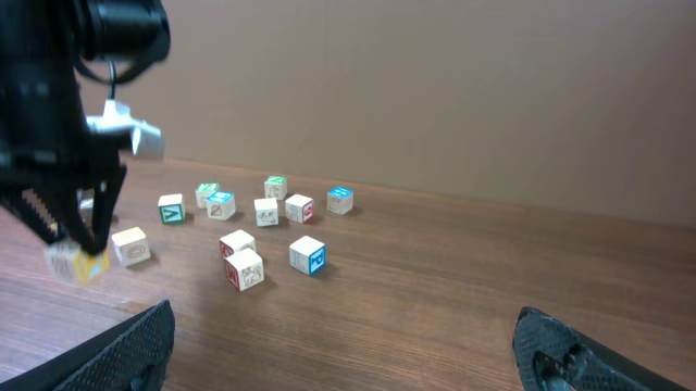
<question>Kindly provide the distance between pixel column 82, row 32 and pixel column 449, row 86.
A) 46.2 cm
B) 30.0 cm</question>
<answer>A</answer>
<question>what is distance between pixel column 70, row 339 and pixel column 168, row 78
A) 50.6 cm
B) 26.0 cm</question>
<answer>A</answer>
<question>Guess how far pixel column 82, row 32 is from the lens.
A) 13.7 cm
B) 81.4 cm
C) 24.8 cm
D) 44.9 cm</question>
<answer>C</answer>
<question>Measure the straight-line distance from pixel column 626, row 263 to pixel column 38, row 53.
A) 88.9 cm
B) 62.4 cm
C) 43.9 cm
D) 126.6 cm</question>
<answer>B</answer>
<question>does pixel column 38, row 53 exceed 40 cm in distance from the camera
A) No
B) Yes</question>
<answer>A</answer>
<question>Depth of pixel column 626, row 263 from the viewer?
A) 27.8 cm
B) 44.2 cm</question>
<answer>B</answer>
<question>What depth does the camera see pixel column 255, row 187 at?
A) 43.2 cm
B) 126.5 cm
C) 61.8 cm
D) 88.4 cm</question>
<answer>C</answer>
